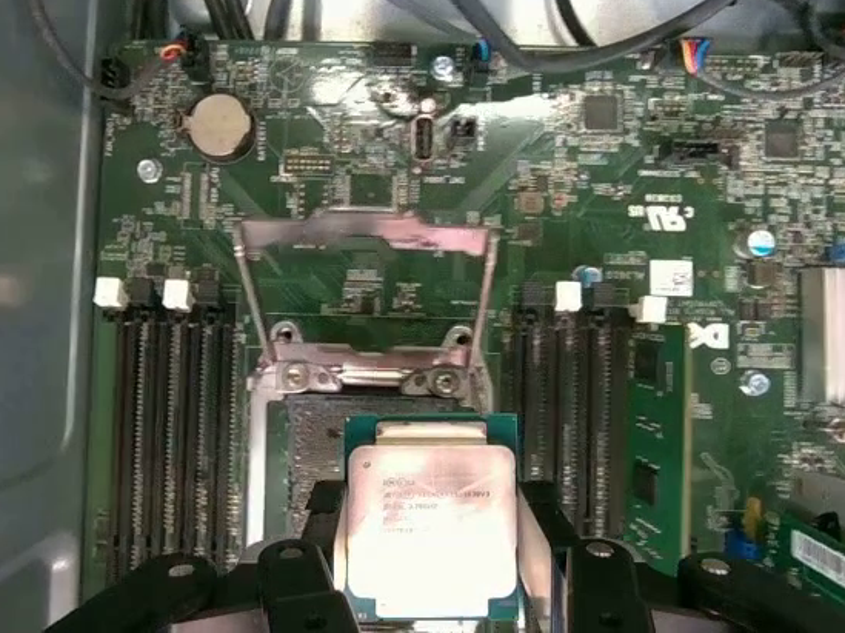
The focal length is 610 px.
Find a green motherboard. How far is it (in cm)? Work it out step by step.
Location: (653, 190)
Endpoints: (97, 318), (801, 318)
Apparent size = 801 − 97 = 704 px
True size ≈ 22.1 cm
Distance from the camera = focal length × true size / apparent size = 610 × 22.1 / 704 = 19.1 cm
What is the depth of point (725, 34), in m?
0.207
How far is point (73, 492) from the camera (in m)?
0.189
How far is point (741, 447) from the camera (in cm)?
19.0
